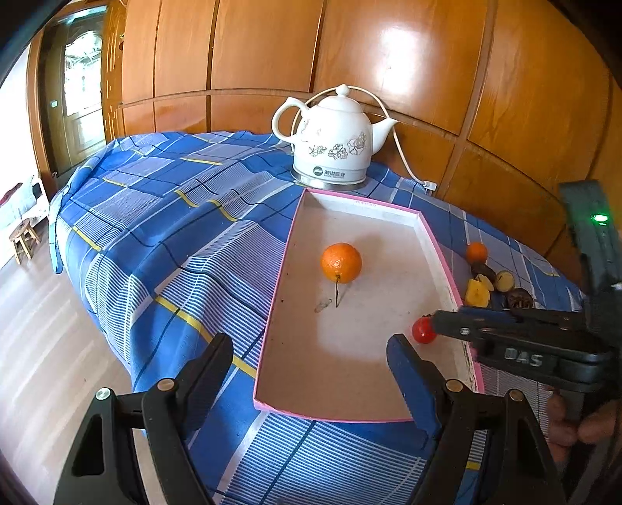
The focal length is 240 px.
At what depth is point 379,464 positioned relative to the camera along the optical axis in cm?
13.5

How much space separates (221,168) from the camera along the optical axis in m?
0.408

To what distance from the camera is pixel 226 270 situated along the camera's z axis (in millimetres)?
229

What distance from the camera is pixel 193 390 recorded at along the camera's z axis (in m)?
0.069

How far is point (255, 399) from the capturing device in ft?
0.433

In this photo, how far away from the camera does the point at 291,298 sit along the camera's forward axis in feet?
0.758

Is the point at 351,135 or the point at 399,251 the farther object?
the point at 351,135

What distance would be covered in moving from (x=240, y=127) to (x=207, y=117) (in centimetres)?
16.0

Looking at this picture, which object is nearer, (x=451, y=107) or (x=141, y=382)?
(x=141, y=382)

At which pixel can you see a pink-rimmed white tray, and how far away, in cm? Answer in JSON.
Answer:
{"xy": [382, 272], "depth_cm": 27.5}

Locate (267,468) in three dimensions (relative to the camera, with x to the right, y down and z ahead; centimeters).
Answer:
(-3.1, 15.0, 13.3)

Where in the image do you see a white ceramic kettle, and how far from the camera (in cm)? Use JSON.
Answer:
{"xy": [332, 149], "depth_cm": 37.0}

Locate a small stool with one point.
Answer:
(24, 239)

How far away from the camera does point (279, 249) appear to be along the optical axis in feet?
0.931

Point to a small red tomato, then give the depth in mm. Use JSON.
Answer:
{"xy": [423, 330], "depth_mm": 194}

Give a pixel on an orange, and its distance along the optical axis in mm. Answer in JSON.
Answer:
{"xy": [341, 262], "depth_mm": 229}

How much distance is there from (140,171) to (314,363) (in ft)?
1.915

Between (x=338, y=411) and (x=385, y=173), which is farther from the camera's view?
(x=385, y=173)

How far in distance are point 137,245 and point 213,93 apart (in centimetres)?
65.2

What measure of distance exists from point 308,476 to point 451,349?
7.14 inches

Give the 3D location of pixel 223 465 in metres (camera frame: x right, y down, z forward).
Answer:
(-0.066, 0.150, 0.130)

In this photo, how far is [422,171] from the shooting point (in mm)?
505
